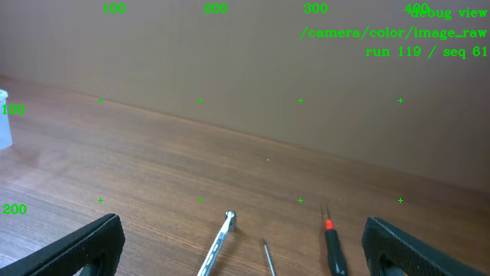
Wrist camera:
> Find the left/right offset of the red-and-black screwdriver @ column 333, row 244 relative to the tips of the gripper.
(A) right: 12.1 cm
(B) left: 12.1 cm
A
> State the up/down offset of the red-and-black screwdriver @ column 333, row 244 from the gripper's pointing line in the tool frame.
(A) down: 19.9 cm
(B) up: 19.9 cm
A
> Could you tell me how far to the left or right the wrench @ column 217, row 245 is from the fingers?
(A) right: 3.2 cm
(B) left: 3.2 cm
B
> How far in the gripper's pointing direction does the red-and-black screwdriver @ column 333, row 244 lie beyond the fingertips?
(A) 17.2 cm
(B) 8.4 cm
A
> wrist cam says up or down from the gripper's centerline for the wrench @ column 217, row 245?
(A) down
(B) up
A
